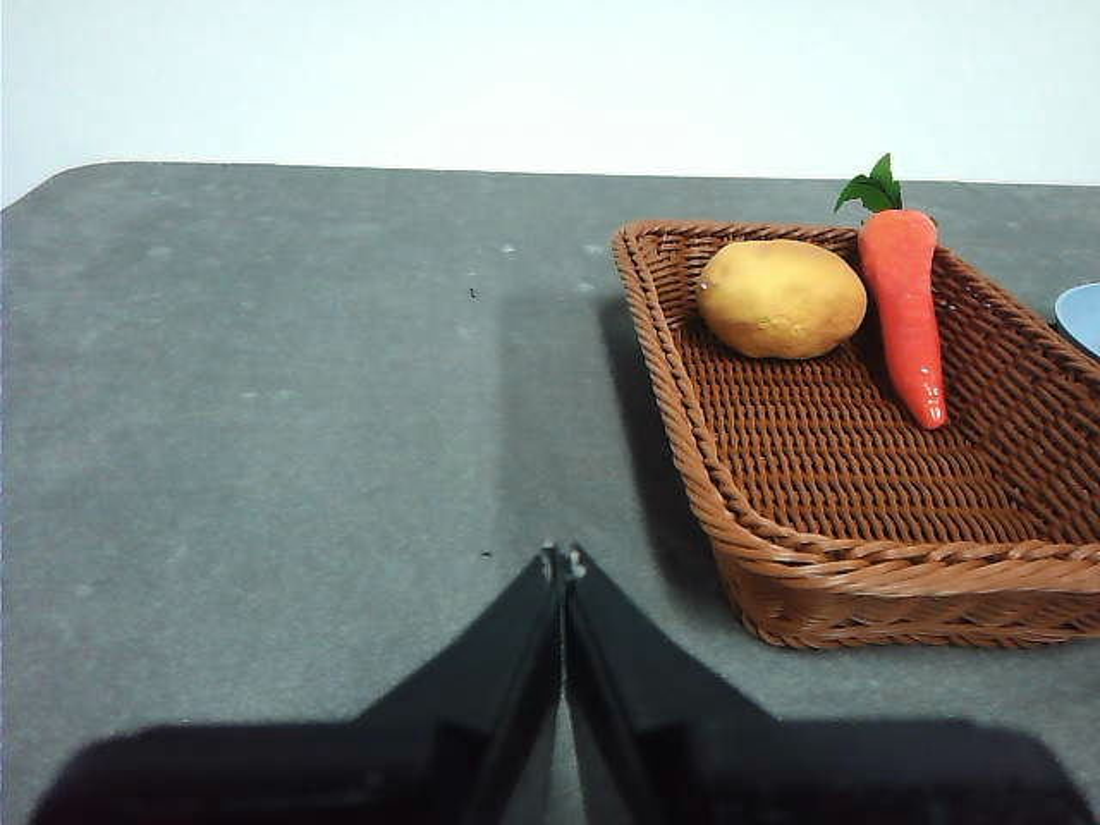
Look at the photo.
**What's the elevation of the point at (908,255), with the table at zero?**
~6.6 centimeters

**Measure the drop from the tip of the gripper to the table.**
~11.7 centimeters

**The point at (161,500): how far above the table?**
~0.0 centimeters

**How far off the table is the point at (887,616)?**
~2.1 centimeters

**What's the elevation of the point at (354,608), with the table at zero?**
~0.0 centimeters

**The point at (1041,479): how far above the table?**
~2.0 centimeters

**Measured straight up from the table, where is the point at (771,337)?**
~3.2 centimeters

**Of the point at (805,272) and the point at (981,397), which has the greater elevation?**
the point at (805,272)

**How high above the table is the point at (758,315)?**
~4.4 centimeters

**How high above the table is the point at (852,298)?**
~5.0 centimeters

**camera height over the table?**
~20.8 centimeters

